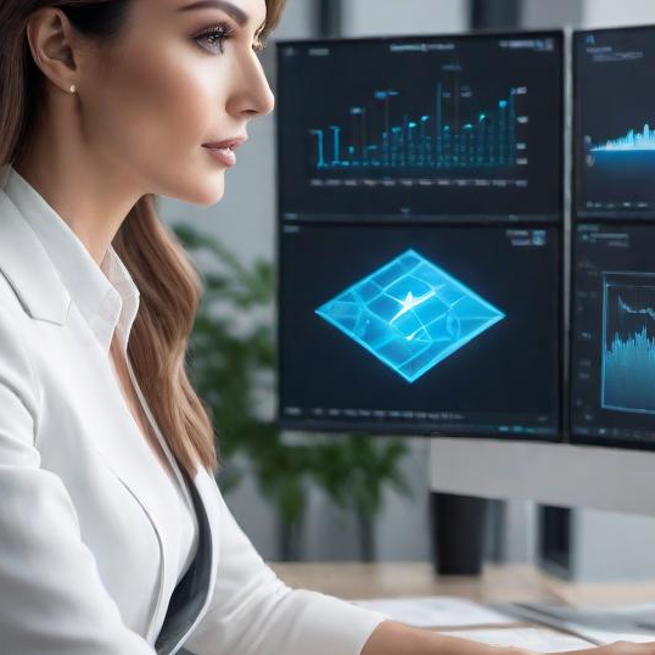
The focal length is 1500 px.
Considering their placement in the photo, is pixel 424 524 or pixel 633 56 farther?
pixel 424 524

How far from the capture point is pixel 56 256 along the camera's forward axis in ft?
4.23

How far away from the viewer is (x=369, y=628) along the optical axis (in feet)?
4.58

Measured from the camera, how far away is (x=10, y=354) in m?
1.12

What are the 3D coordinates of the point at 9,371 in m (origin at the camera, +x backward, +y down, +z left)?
(-1.11, 0.03, 0.23)

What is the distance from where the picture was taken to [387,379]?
1.77 m

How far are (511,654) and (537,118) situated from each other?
2.11ft

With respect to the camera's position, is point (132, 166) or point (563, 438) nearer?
point (132, 166)

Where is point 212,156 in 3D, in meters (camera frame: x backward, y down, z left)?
(-1.34, -0.15, 0.10)

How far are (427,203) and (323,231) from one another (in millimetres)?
139

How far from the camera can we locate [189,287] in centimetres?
158

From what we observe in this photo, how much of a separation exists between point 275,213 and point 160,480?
625 millimetres

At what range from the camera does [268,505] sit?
14.9 ft

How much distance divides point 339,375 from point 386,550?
279cm

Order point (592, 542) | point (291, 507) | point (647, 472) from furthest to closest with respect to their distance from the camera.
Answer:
point (291, 507), point (592, 542), point (647, 472)

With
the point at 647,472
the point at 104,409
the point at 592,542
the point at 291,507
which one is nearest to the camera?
the point at 104,409

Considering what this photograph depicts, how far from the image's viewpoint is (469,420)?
1.73 meters

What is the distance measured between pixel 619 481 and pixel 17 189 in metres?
0.72

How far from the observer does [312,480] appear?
4283 millimetres

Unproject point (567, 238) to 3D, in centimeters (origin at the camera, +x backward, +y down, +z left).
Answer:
(-168, -10, -27)

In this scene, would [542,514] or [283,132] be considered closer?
[283,132]

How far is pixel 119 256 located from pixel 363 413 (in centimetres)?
38

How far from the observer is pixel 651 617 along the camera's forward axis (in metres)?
1.60
